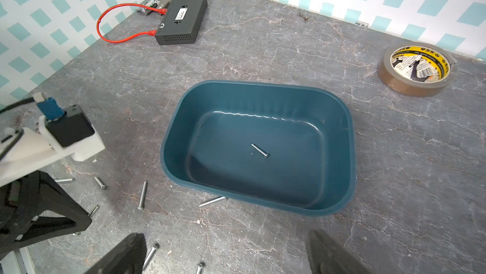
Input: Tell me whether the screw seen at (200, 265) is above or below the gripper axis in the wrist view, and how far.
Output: down 15.5cm
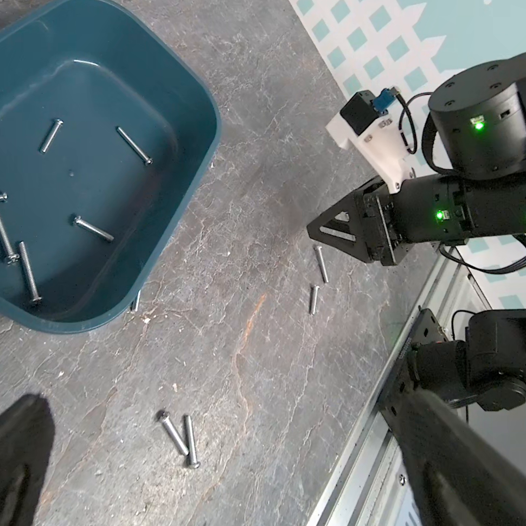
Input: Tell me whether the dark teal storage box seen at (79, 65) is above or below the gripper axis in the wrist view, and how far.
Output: up 4.8cm
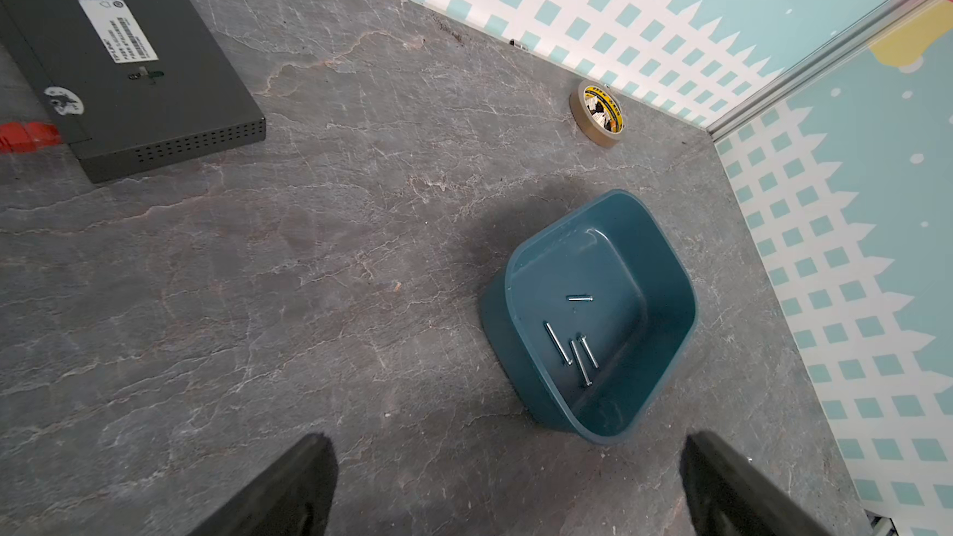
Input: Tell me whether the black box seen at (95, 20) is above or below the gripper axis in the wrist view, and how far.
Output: up 10.4cm
